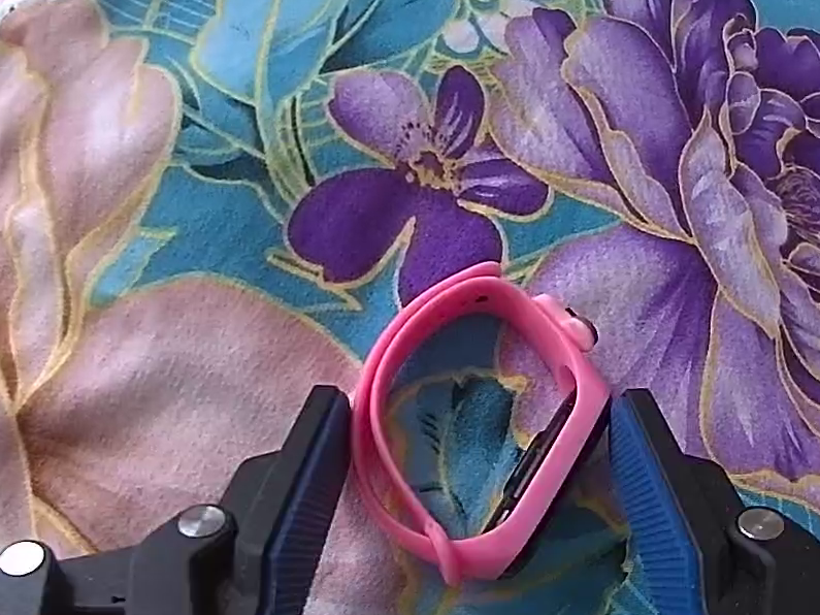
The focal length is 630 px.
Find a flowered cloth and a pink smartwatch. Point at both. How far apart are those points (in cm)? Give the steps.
Flowered cloth: pixel (350, 39), depth ≈ 18.2 cm
Pink smartwatch: pixel (556, 333), depth ≈ 13.8 cm
Gap in the image plane ≈ 9.8 cm
Depth gap = 18.2 − 13.8 = 4.4 cm
Distance = √(gap in the image plane² + depth gap²) = √(9.8² + 4.4²) = 10.7 cm
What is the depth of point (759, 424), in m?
0.14
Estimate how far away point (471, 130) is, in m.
0.17
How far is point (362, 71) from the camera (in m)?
0.17
